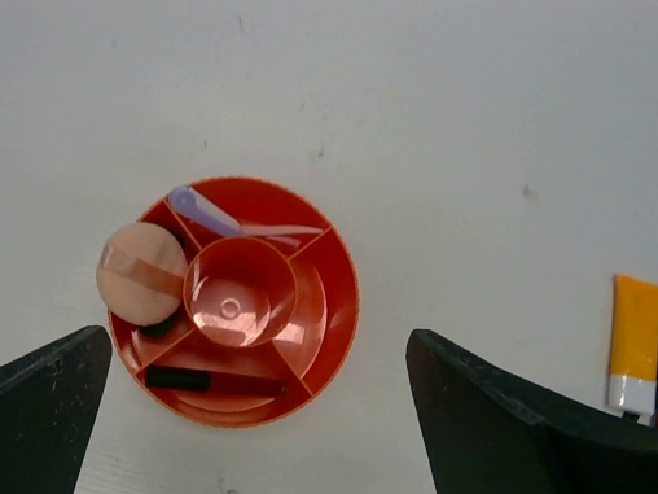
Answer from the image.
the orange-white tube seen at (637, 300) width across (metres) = 0.036
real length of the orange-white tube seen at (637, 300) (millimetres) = 114
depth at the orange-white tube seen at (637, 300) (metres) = 0.433
